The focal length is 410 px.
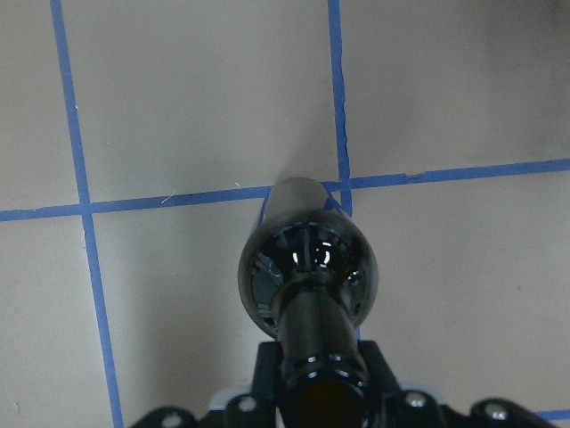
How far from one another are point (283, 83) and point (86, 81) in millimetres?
177

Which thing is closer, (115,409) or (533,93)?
(533,93)

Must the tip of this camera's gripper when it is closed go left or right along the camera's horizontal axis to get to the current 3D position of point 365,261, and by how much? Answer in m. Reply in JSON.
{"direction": "right", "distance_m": 0.026}

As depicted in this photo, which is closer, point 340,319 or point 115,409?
point 340,319

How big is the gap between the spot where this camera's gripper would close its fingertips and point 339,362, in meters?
0.040

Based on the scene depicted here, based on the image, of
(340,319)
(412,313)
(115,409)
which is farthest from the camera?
(115,409)

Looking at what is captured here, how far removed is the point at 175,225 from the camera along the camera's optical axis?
38.2 cm

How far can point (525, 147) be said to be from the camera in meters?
0.360

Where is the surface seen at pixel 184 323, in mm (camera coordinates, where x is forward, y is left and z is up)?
(395, 101, -107)

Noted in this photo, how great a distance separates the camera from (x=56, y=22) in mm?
362

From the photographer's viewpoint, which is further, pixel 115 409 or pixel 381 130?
pixel 115 409

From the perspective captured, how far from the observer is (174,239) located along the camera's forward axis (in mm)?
384

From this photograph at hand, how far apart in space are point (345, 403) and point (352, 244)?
0.090 metres

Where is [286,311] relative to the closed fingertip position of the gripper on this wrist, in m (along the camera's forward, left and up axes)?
(0.007, 0.012, 0.019)

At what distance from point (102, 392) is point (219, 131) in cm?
28.3

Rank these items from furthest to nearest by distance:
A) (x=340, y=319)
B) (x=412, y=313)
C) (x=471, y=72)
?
(x=412, y=313) > (x=471, y=72) > (x=340, y=319)

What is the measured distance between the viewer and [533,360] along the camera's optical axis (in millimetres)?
386

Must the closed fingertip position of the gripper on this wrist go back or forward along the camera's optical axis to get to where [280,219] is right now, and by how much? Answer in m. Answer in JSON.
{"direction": "forward", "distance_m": 0.049}

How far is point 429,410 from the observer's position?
4.28 inches

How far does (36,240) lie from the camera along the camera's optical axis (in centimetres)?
38.9

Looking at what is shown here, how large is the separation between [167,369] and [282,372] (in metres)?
0.316

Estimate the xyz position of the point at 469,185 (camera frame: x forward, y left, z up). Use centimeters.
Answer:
(36.7, -16.0, 2.3)

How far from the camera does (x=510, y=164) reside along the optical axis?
0.363m

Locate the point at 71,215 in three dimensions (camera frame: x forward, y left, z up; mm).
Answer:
(385, 205, -4)

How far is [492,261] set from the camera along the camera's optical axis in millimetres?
375

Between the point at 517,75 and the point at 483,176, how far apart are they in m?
0.091

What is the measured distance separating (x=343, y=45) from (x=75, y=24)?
23.7 centimetres
